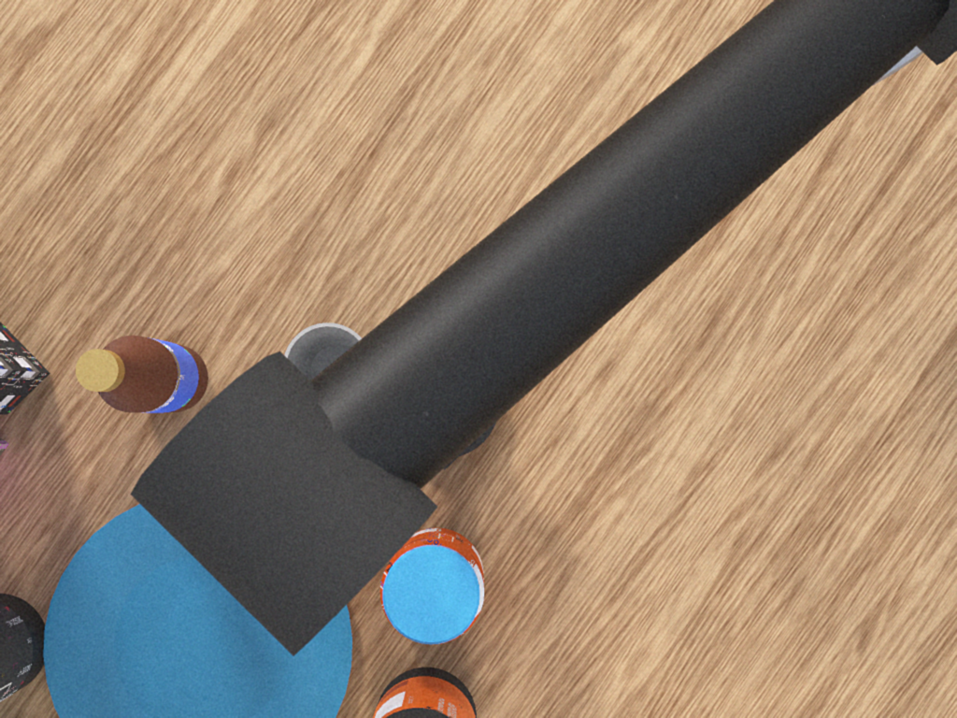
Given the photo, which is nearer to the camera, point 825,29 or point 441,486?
point 825,29

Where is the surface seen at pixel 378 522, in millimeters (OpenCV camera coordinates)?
(-33, 54, 426)

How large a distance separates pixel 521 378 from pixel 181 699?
767 millimetres

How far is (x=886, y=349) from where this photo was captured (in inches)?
44.97

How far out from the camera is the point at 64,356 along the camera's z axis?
44.98 inches

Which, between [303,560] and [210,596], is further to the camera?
[210,596]

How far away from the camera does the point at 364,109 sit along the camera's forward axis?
1.151m

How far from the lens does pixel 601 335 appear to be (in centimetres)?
114.3

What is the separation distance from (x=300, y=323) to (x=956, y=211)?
1.929ft

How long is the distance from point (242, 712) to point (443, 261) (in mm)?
430

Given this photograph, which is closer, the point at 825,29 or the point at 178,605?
the point at 825,29

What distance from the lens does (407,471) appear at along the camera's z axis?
45.0 cm

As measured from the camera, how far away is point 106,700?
3.679 ft

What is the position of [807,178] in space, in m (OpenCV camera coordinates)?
(0.292, -0.160, 1.148)

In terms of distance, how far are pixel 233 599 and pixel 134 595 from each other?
86mm

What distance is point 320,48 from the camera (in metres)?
1.153

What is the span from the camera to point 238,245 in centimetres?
114.6
